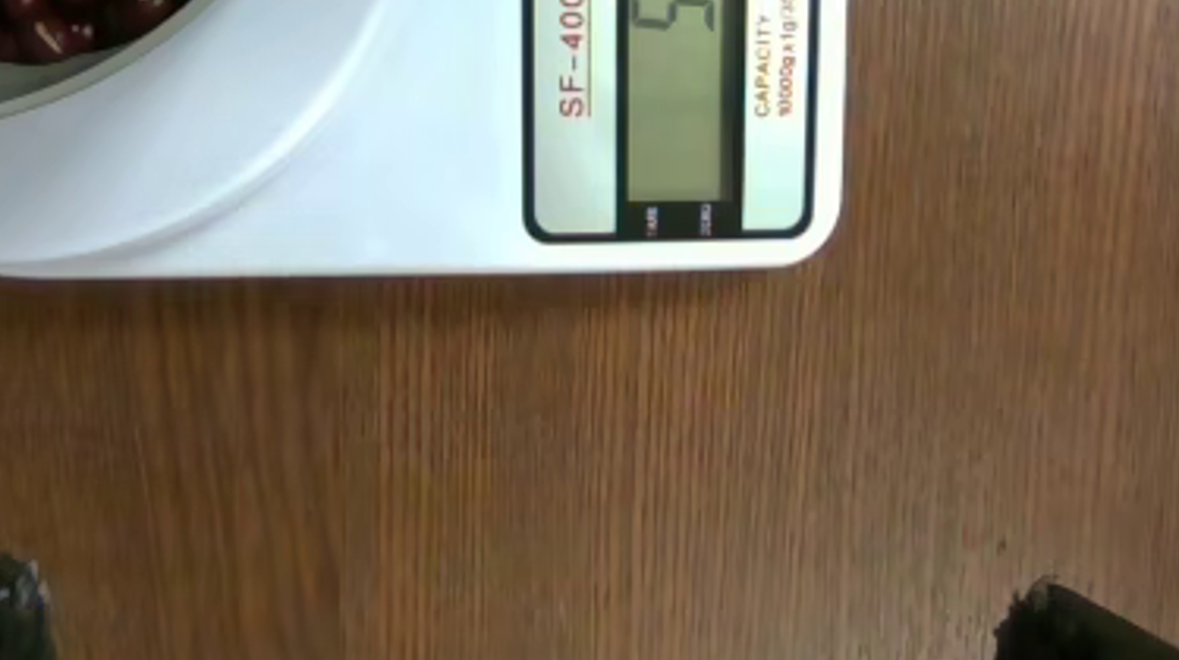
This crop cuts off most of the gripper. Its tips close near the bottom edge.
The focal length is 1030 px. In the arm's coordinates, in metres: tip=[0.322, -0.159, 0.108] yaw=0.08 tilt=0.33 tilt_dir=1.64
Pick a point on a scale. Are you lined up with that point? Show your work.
Scale: pixel (495, 77)
Going straight down, the gripper lands at: (535, 365)
Error right in the image ≈ -0.007 m
Error up in the image ≈ 0.058 m
Image right, in the arm's axes = (cos(yaw), sin(yaw)) = (cos(0.08), sin(0.08)) = (0.997, 0.080)
Image up, in the arm's axes = (-sin(yaw), cos(yaw)) = (-0.080, 0.997)
Move = error right × image right + error up × image up = -0.007 × (0.997, 0.080) + 0.058 × (-0.080, 0.997) = (-0.012, 0.057) m
Target = tip + move = (0.322, -0.159) + (-0.012, 0.057) = (0.310, -0.102) m
Distance to move = √((-0.012)² + 0.057²) = 0.058 m
Lined up (within 0.02 m)? 0.058 ≥ 0.02, so no
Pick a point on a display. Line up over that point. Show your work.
Display: pixel (677, 143)
Going straight down, the gripper lands at: (535, 365)
Error right in the image ≈ 0.026 m
Error up in the image ≈ 0.046 m
Image right, in the arm's axes = (cos(yaw), sin(yaw)) = (cos(0.08), sin(0.08)) = (0.997, 0.080)
Image up, in the arm's axes = (-sin(yaw), cos(yaw)) = (-0.080, 0.997)
Move = error right × image right + error up × image up = 0.026 × (0.997, 0.080) + 0.046 × (-0.080, 0.997) = (0.022, 0.048) m
Target = tip + move = (0.322, -0.159) + (0.022, 0.048) = (0.344, -0.111) m
Distance to move = √(0.022² + 0.048²) = 0.053 m
Lined up to begin with (within 0.02 m)? 0.053 ≥ 0.02, so no
